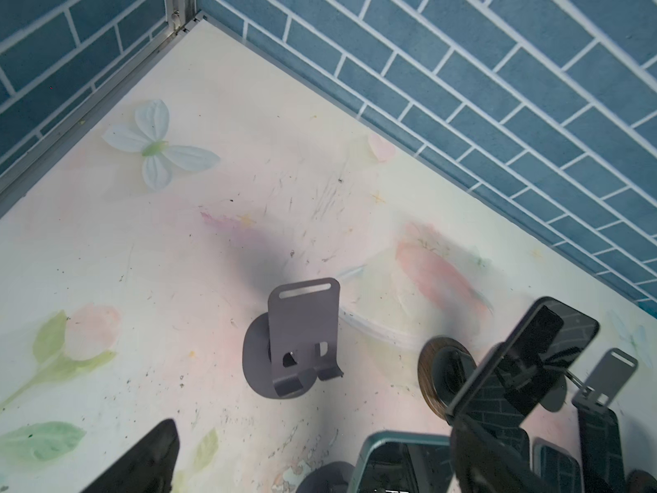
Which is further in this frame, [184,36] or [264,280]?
[184,36]

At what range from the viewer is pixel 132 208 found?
0.924 feet

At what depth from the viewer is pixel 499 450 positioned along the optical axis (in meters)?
0.07

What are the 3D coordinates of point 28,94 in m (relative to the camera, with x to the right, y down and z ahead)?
(-0.317, -0.149, 0.286)

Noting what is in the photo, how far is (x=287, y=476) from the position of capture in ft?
0.79

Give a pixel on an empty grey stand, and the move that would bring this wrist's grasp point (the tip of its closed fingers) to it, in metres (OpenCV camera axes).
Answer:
(297, 337), offset (-0.019, 0.011, 0.128)

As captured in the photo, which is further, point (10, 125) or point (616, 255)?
point (616, 255)

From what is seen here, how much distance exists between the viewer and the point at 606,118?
1.353 ft

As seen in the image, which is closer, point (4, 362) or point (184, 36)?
point (4, 362)

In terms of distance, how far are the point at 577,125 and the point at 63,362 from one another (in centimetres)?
65.8

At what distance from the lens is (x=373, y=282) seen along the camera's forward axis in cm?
36.5

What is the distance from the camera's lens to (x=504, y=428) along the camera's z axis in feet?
0.95

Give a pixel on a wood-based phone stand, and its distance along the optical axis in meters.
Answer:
(442,375), 0.338 meters

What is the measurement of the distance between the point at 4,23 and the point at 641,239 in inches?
35.64

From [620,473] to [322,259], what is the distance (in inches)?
20.43

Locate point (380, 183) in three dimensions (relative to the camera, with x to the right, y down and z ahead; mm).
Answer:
(79, -88, 443)

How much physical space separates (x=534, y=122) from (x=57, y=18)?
1.970 ft

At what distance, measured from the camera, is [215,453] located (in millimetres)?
227

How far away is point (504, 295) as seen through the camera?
45.7 centimetres
